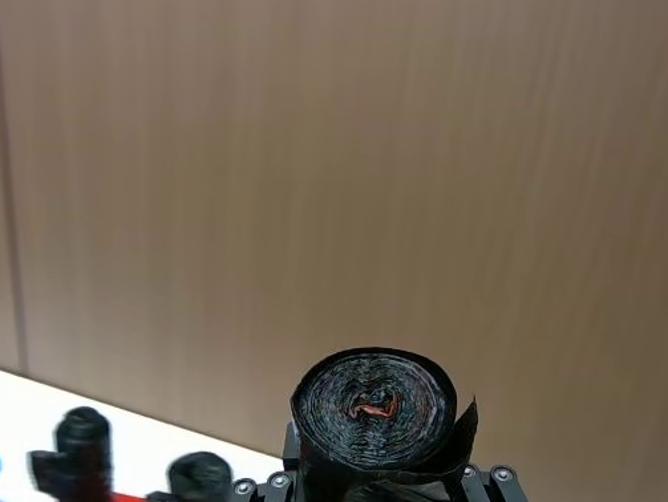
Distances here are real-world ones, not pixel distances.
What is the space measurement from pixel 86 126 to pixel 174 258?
0.16 metres

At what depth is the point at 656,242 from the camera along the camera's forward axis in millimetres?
413

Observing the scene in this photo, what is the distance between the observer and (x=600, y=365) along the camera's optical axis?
45.2 cm

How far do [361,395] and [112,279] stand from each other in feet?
1.71

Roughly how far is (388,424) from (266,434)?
1.612 ft

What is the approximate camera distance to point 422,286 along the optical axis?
48.4 centimetres

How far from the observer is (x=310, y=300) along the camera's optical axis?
0.52 metres

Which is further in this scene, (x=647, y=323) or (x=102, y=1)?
(x=102, y=1)

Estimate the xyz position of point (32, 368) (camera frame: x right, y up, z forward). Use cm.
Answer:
(-38.3, -15.0, 67.1)

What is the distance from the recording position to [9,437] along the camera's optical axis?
57.3 centimetres

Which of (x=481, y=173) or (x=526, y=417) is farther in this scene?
(x=526, y=417)

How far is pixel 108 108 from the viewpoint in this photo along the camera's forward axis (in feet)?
1.76

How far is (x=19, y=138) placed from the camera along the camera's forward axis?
0.58 meters

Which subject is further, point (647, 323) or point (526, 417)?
point (526, 417)

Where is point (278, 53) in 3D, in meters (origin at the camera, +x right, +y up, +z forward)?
(-0.049, 0.174, 0.470)

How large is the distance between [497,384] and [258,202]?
288 mm

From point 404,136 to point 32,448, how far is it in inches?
19.95

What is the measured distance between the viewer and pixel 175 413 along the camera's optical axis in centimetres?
61.7

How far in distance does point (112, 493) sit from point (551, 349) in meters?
0.38

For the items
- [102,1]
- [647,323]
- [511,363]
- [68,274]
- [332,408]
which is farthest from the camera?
[68,274]

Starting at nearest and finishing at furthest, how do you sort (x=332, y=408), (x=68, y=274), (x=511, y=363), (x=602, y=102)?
(x=332, y=408) < (x=602, y=102) < (x=511, y=363) < (x=68, y=274)

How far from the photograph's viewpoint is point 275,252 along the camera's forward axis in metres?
0.52

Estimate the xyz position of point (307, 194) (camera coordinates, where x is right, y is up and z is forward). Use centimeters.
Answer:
(-2.5, 5.3, 49.6)
